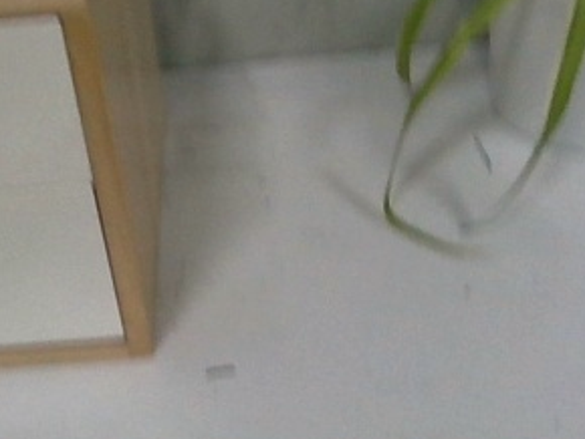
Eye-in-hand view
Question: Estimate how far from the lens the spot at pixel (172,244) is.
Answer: 514 mm.

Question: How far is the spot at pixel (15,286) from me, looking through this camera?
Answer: 386 mm.

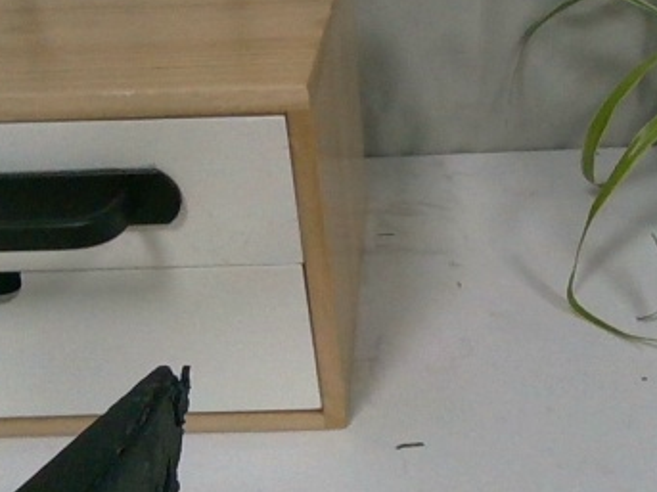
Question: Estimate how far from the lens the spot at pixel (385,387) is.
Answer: 478 mm.

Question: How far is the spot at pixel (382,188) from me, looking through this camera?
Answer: 681 mm.

